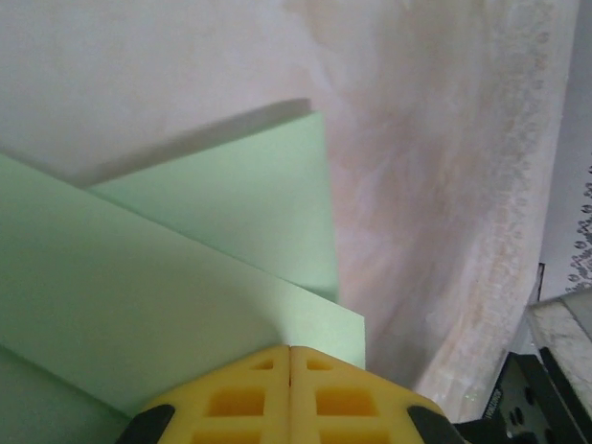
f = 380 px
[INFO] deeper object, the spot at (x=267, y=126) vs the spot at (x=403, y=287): The spot at (x=403, y=287).
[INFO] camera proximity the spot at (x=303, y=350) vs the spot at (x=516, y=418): The spot at (x=303, y=350).
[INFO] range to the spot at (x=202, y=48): 0.067 m.
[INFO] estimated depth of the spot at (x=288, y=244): 0.091 m.
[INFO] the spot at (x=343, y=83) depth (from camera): 0.103 m.
